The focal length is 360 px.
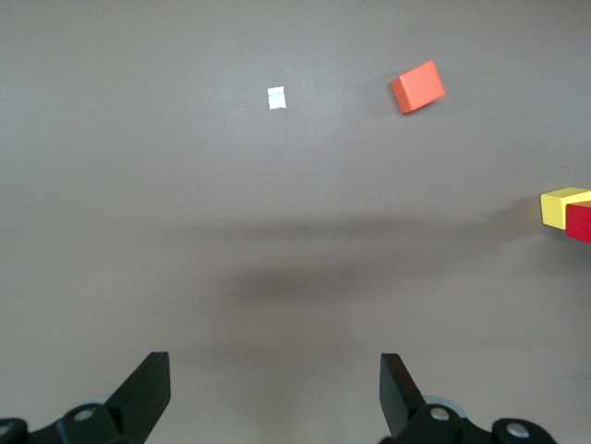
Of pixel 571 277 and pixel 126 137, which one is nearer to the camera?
pixel 126 137

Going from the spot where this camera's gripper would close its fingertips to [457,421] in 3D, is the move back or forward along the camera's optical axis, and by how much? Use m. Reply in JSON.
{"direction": "back", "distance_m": 0.063}

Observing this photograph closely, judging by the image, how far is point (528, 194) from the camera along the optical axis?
0.565m

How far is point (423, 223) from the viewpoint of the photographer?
0.573m

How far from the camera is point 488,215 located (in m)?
0.571

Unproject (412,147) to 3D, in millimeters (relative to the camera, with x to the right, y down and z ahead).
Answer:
(175, -120, 549)

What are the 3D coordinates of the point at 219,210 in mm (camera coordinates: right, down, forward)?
(-125, -25, 566)

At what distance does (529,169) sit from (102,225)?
683mm

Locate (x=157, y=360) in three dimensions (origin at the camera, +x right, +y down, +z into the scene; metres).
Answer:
(-0.056, 0.053, 0.140)

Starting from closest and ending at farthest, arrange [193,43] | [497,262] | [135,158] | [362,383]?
[193,43] < [135,158] < [497,262] < [362,383]

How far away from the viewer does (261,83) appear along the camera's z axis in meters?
0.528

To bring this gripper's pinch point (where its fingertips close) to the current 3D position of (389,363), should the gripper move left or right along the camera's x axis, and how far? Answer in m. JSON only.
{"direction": "right", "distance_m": 0.046}

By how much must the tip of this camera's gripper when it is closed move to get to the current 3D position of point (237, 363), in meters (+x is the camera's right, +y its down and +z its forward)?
(-0.095, 0.176, 0.457)

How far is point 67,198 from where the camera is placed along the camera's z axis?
1.837 feet

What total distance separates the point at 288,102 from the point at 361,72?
4.56 inches

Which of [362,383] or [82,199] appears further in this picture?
[362,383]

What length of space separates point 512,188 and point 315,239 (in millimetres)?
323

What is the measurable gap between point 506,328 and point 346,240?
0.322 metres

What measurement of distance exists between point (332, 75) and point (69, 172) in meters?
0.430

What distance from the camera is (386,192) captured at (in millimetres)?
563

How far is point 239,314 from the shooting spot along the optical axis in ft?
1.975

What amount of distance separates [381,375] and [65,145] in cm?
58.7

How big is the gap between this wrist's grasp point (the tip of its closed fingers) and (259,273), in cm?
42.7

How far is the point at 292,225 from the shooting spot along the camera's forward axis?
57.2 cm

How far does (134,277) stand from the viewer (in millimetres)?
588

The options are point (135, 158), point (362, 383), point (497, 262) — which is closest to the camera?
point (135, 158)
